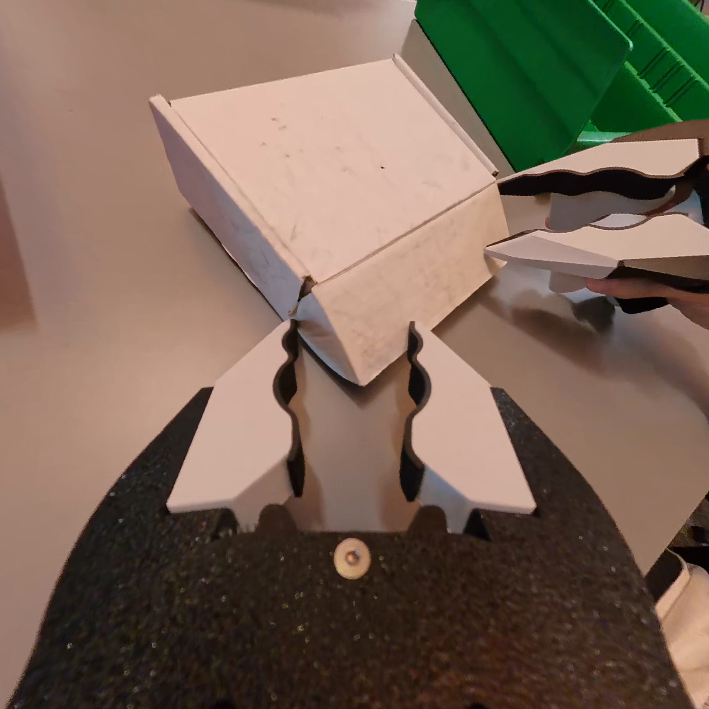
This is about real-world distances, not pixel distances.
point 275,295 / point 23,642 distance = 16 centimeters
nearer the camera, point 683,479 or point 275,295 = point 275,295
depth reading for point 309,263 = 12 centimeters
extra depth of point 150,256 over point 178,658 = 12 centimeters
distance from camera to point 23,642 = 10 centimeters
